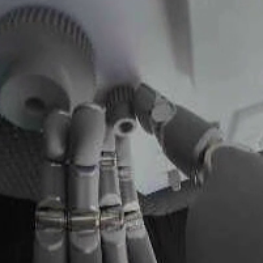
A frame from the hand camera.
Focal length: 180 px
Of the two, the spot at pixel (245, 47) and the toothed gear @ (38, 61), the one nearest the camera is the toothed gear @ (38, 61).
Of the two, the spot at pixel (125, 66) and the spot at pixel (228, 109), the one nearest the camera is the spot at pixel (125, 66).
The spot at pixel (228, 109) lies at a distance from the toothed gear @ (38, 61) of about sixteen centimetres.
Along the camera's viewing axis, the spot at pixel (136, 38) is nine centimetres out.
